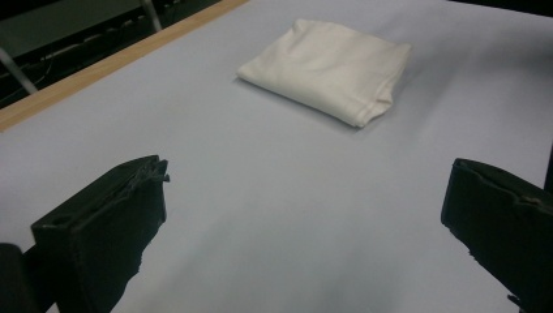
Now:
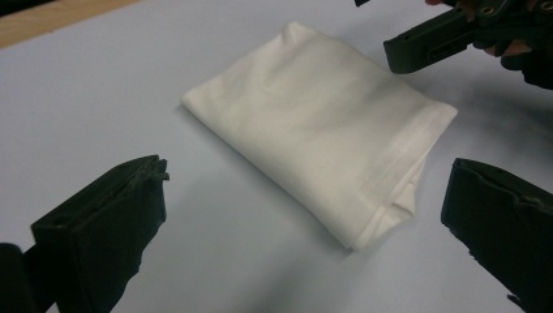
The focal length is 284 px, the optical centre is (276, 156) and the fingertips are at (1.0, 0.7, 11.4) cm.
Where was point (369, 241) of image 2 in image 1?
[366, 118]
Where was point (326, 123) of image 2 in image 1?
[330, 65]
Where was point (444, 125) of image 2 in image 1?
[404, 54]
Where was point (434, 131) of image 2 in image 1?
[399, 58]
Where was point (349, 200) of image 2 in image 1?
[350, 99]
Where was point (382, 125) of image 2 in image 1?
[366, 61]
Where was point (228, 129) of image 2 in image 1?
[270, 80]
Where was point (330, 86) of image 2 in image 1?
[330, 47]
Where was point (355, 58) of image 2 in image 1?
[342, 29]
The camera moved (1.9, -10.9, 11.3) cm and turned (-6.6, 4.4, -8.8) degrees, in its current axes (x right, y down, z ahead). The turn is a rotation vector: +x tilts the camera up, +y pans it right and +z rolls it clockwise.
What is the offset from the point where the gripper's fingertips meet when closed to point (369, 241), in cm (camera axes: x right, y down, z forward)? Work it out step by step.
Same point in image 1: (366, 118)
Lens distortion: small
With the camera's turn undone = (366, 118) rotated by (6.6, -4.4, 8.8) degrees = (351, 98)
Shift in y = 98 - 241 = -143 px
Pixels from centre = 98 - 156 = -58 px
Depth = (focal length × move down - pixels from centre × move ahead) / shift = (284 × (-10.9) - (-58) × 11.3) / (-143) = (-3095.6 - (-655.4)) / (-143) = -2440.2 / (-143) = 17.1 cm
Right of the camera = (x - centre x) × depth / focal length = (369 - 276) × 17.1 / 284 = 5.6 cm
Down from the camera = (y - centre y) × depth / focal length = (241 - 156) × 17.1 / 284 = 5.1 cm
From the fingertips = (right, down, depth) - fingertips = (5.6, 5.1, 17.1) - (1.0, 0.7, 11.4) = (4.6, 4.4, 5.7) cm
Between the fingers? no
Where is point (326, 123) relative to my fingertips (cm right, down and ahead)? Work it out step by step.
Same point in image 1: (330, 65)
Lens distortion: small
With the camera's turn undone = (330, 65) rotated by (6.6, -4.4, 8.8) degrees = (326, 37)
Shift in y = 37 - 123 = -86 px
Pixels from centre = 37 - 156 = -119 px
Depth = (focal length × move down - pixels from centre × move ahead) / shift = (284 × (-10.9) - (-119) × 11.3) / (-86) = (-3095.6 - (-1344.7)) / (-86) = -1750.9 / (-86) = 20.4 cm
Right of the camera = (x - centre x) × depth / focal length = (326 - 276) × 20.4 / 284 = 3.6 cm
Down from the camera = (y - centre y) × depth / focal length = (123 - 156) × 20.4 / 284 = -2.4 cm
From the fingertips = (right, down, depth) - fingertips = (3.6, -2.4, 20.4) - (1.0, 0.7, 11.4) = (2.6, -3.1, 9.0) cm
Between the fingers? no
